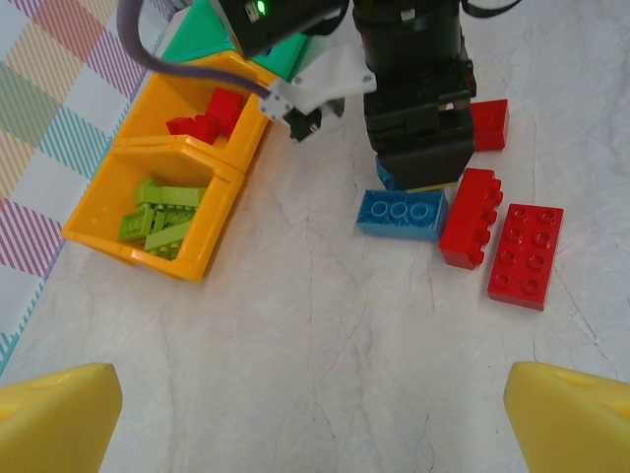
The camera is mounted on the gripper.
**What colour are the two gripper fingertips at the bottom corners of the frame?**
The fingertips are yellow.

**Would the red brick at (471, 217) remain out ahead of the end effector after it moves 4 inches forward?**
Yes

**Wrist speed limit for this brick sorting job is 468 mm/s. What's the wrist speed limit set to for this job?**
The wrist speed limit is 468 mm/s.

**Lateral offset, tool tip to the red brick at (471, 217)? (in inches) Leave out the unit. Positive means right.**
4.2

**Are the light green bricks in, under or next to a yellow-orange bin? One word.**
In

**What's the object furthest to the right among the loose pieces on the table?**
It's a toy building brick with round studs on top.

